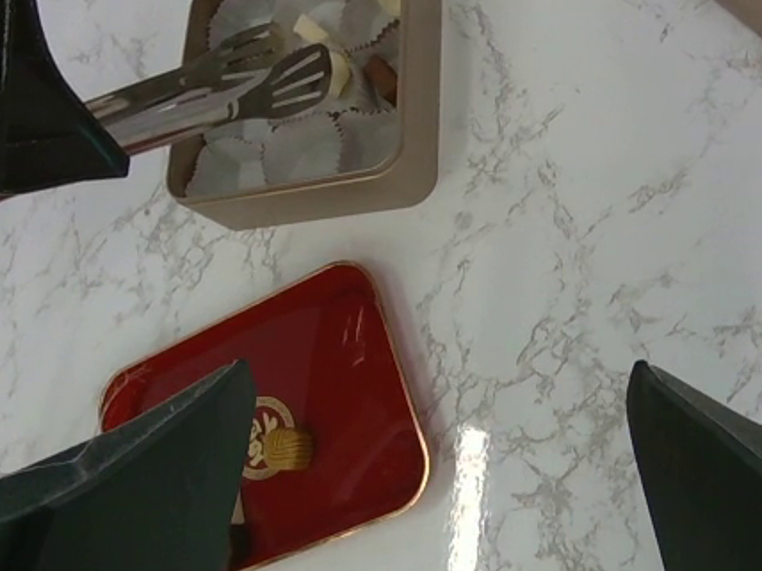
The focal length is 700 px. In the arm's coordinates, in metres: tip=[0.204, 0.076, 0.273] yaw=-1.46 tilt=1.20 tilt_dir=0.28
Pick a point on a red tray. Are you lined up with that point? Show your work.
Red tray: at (316, 344)
Going straight down, the gripper lands at: (626, 451)
Offset right in the picture ≈ -0.200 m
Offset up in the picture ≈ 0.077 m
Picture right, in the arm's axes = (cos(yaw), sin(yaw)) = (cos(-1.46), sin(-1.46)) = (0.111, -0.994)
Picture up, in the arm's axes = (-sin(yaw), cos(yaw)) = (0.994, 0.111)
Move = offset right * picture right + offset up * picture up = -0.200 * (0.111, -0.994) + 0.077 * (0.994, 0.111) = (0.054, 0.207) m
Target = tip + move = (0.204, 0.076) + (0.054, 0.207) = (0.258, 0.283) m
Distance to move = sqrt(0.054^2 + 0.207^2) = 0.214 m
Lined up (within 0.02 m)? 0.214 >= 0.02, so no
